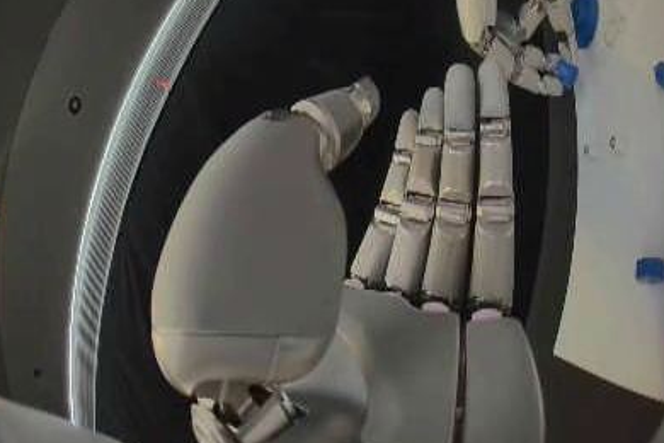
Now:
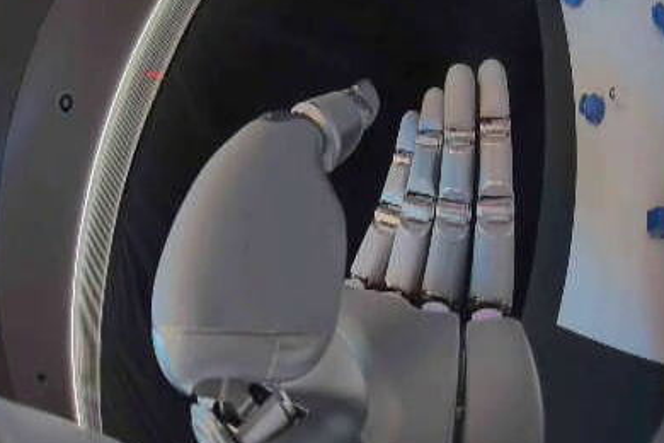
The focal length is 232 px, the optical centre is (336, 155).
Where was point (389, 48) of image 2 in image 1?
[395, 72]
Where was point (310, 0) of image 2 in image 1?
[319, 20]
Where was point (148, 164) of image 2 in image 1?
[154, 170]
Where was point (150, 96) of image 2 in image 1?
[158, 103]
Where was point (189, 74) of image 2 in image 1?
[198, 84]
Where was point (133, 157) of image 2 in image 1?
[139, 162]
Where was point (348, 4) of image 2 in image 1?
[356, 26]
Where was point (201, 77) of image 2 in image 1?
[210, 89]
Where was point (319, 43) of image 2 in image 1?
[327, 63]
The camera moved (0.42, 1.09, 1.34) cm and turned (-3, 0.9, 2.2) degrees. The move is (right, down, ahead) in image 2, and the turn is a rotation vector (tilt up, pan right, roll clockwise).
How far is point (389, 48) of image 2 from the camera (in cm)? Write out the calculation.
Match in image 1: (395, 72)
Lens distortion: too large to triangulate
Estimated depth ≈ 64.5 cm
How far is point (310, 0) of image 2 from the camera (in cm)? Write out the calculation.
Match in image 1: (319, 20)
Lens distortion: too large to triangulate
Estimated depth ≈ 81.1 cm
